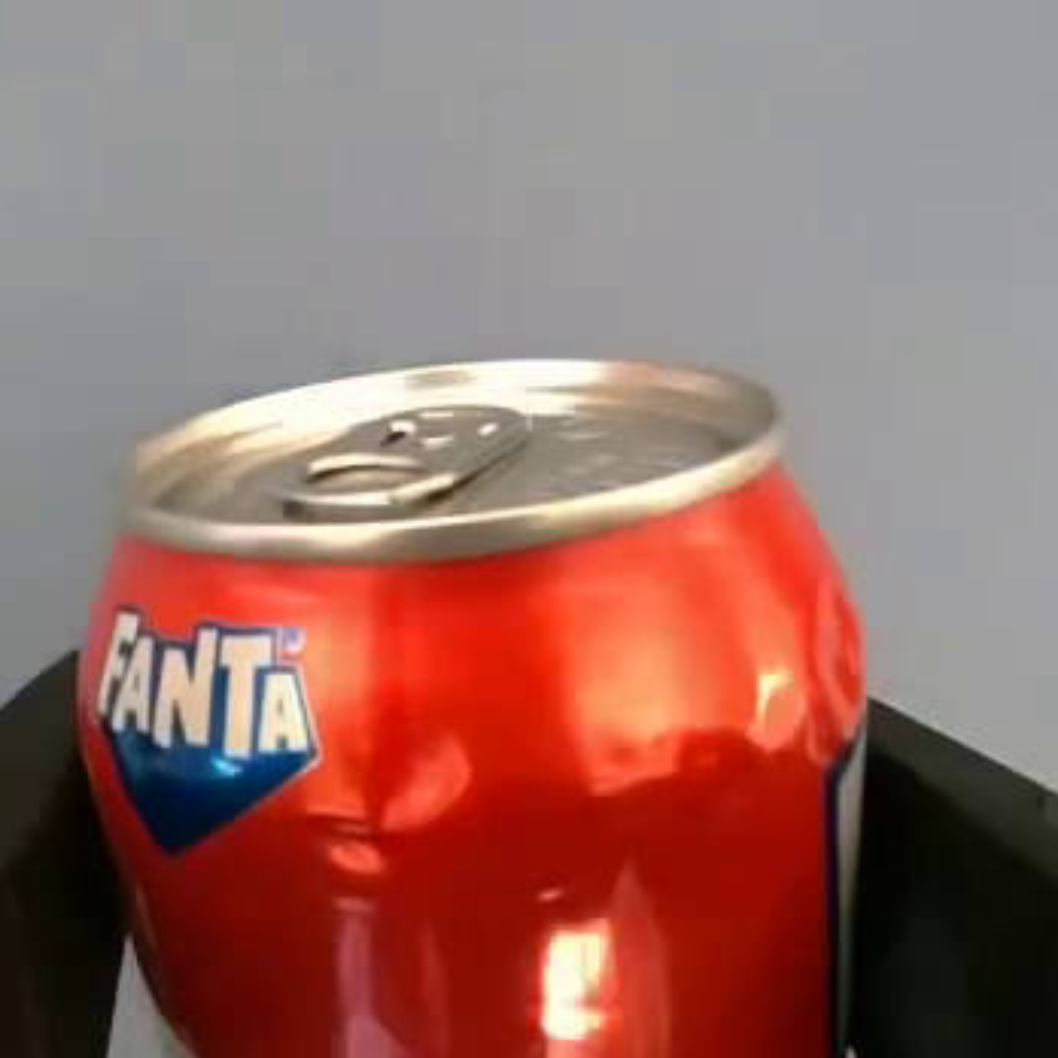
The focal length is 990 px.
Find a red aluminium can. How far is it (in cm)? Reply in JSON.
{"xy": [472, 694], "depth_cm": 6.7}
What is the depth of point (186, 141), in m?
0.161
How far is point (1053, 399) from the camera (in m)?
0.194
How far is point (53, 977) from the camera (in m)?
0.072
